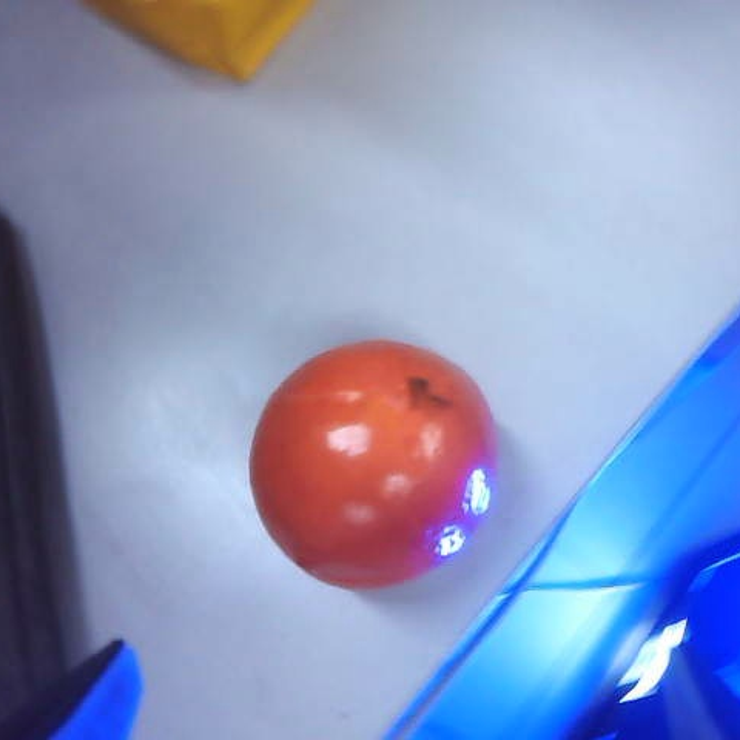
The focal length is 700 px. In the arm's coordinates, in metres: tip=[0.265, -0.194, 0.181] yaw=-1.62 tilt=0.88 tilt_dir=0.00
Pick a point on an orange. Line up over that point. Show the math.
Orange: pixel (373, 464)
Where the gripper would land: (462, 651)
Offset right in the image ≈ -0.020 m
Offset up in the image ≈ 0.046 m
Image right, in the arm's axes = (cos(yaw), sin(yaw)) = (cos(-1.62), sin(-1.62)) = (-0.049, -0.999)
Image up, in the arm's axes = (-sin(yaw), cos(yaw)) = (0.999, -0.049)
Move = offset right × image right + offset up × image up = -0.020 × (-0.049, -0.999) + 0.046 × (0.999, -0.049) = (0.047, 0.018) m
Goal = tip + move = (0.265, -0.194) + (0.047, 0.018) = (0.312, -0.176) m
Length of the move = √(0.047² + 0.018²) = 0.050 m
Lined up to begin with (within 0.02 m)? 0.050 ≥ 0.02, so no
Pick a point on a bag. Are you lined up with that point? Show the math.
Bag: pixel (208, 28)
Where the gripper would land: (462, 651)
Offset right in the image ≈ -0.108 m
Offset up in the image ≈ 0.239 m
Image right, in the arm's axes = (cos(yaw), sin(yaw)) = (cos(-1.62), sin(-1.62)) = (-0.049, -0.999)
Image up, in the arm's axes = (-sin(yaw), cos(yaw)) = (0.999, -0.049)
Move = offset right × image right + offset up × image up = -0.108 × (-0.049, -0.999) + 0.239 × (0.999, -0.049) = (0.244, 0.096) m
Goal = tip + move = (0.265, -0.194) + (0.244, 0.096) = (0.509, -0.098) m
Length of the move = √(0.244² + 0.096²) = 0.262 m
Lined up (within 0.02 m)? 0.262 ≥ 0.02, so no
